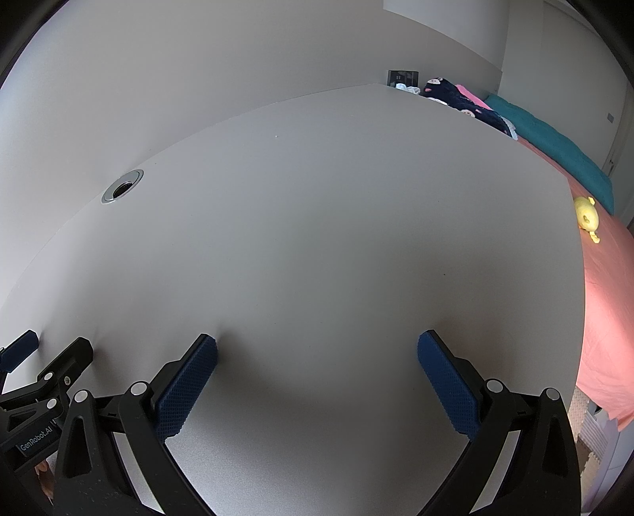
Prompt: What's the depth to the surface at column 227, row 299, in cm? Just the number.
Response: 13.3

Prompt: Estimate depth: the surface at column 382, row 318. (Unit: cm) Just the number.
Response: 12.5

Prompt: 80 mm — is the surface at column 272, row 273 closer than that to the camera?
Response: No.

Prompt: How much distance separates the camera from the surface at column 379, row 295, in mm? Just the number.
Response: 133

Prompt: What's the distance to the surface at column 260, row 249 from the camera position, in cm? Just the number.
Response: 15.4

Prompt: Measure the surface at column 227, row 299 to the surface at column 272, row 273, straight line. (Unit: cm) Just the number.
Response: 3.1

